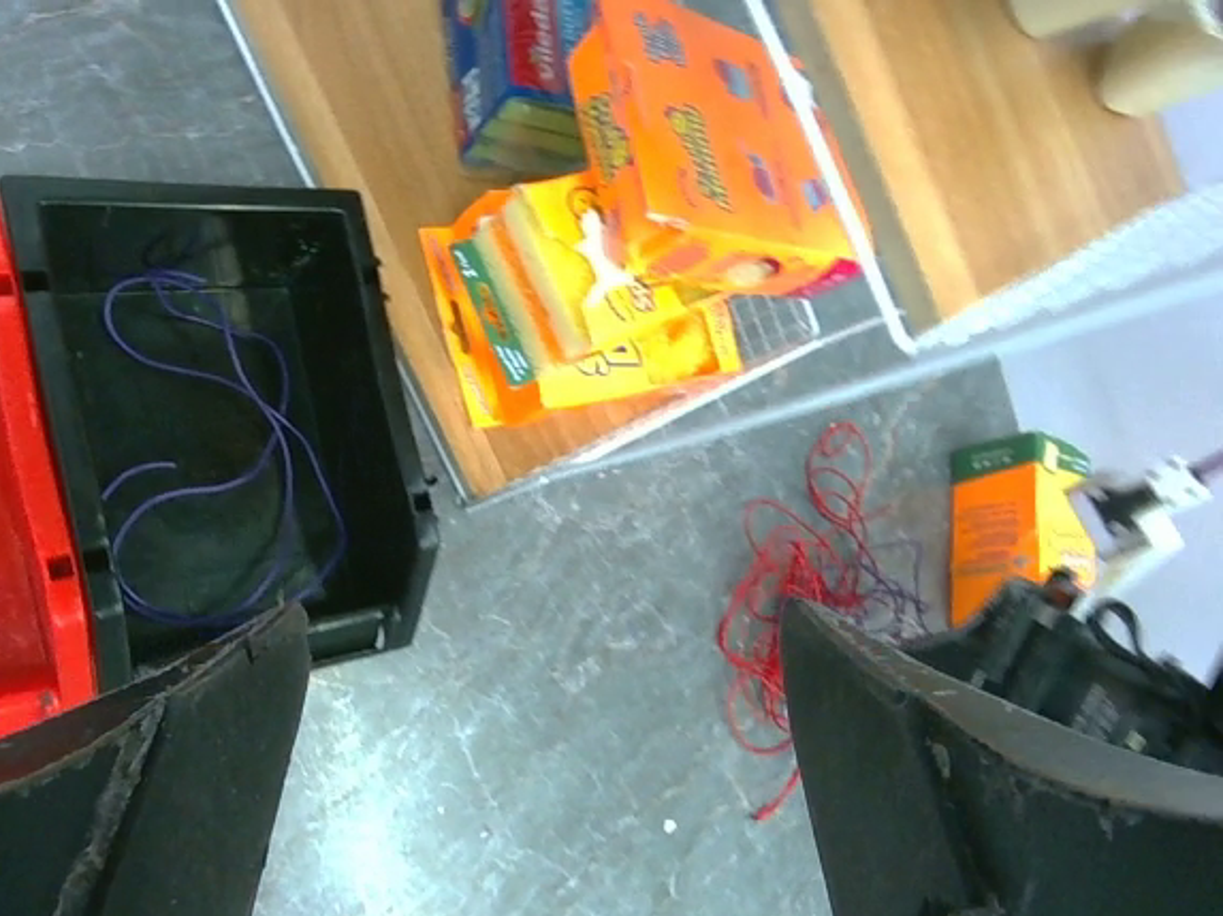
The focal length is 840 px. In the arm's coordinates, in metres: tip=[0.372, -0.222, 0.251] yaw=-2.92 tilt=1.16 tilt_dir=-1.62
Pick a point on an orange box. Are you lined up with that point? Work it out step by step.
Orange box: at (713, 193)
Going straight down, the gripper lands at: (255, 668)
Error right in the image ≈ 0.128 m
Error up in the image ≈ 0.177 m
Image right, in the arm's axes = (cos(yaw), sin(yaw)) = (cos(-2.92), sin(-2.92)) = (-0.976, -0.220)
Image up, in the arm's axes = (-sin(yaw), cos(yaw)) = (0.220, -0.976)
Move = error right × image right + error up × image up = 0.128 × (-0.976, -0.220) + 0.177 × (0.220, -0.976) = (-0.086, -0.201) m
Target = tip + move = (0.372, -0.222) + (-0.086, -0.201) = (0.286, -0.423) m
Distance to move = √((-0.086)² + (-0.201)²) = 0.219 m
Lined up (within 0.02 m)? 0.219 ≥ 0.02, so no
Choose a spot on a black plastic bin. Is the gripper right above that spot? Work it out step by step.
Black plastic bin: at (276, 257)
Going straight down, the gripper lands at: (255, 668)
Error right in the image ≈ -0.011 m (measured in the arm's xy plane; from this camera angle, the point appears right of the landing spot)
Error up in the image ≈ 0.164 m
Image right, in the arm's axes = (cos(yaw), sin(yaw)) = (cos(-2.92), sin(-2.92)) = (-0.976, -0.220)
Image up, in the arm's axes = (-sin(yaw), cos(yaw)) = (0.220, -0.976)
Move = error right × image right + error up × image up = -0.011 × (-0.976, -0.220) + 0.164 × (0.220, -0.976) = (0.047, -0.158) m
Target = tip + move = (0.372, -0.222) + (0.047, -0.158) = (0.419, -0.380) m
Distance to move = √(0.047² + (-0.158)²) = 0.165 m
Lined up (within 0.02 m)? 0.165 ≥ 0.02, so no
